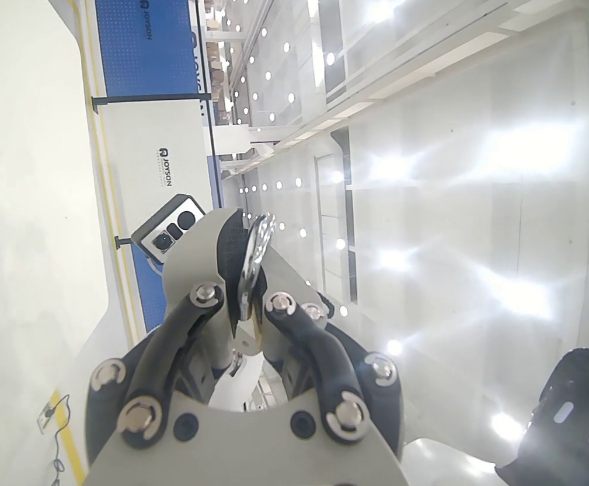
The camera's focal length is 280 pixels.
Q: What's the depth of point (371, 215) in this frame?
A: 5.840 m
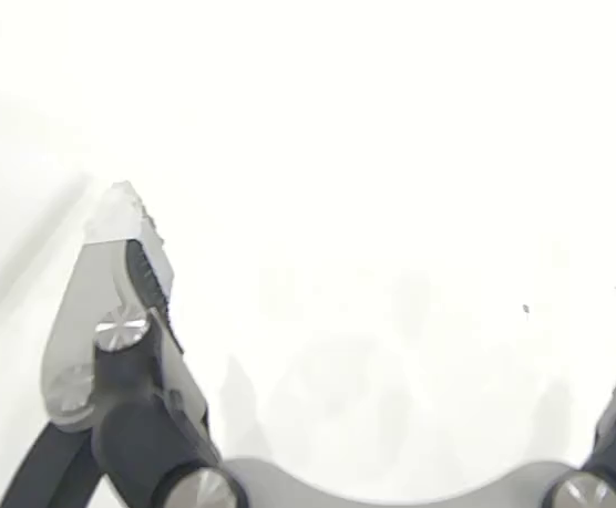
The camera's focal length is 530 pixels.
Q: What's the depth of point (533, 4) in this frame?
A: 0.292 m
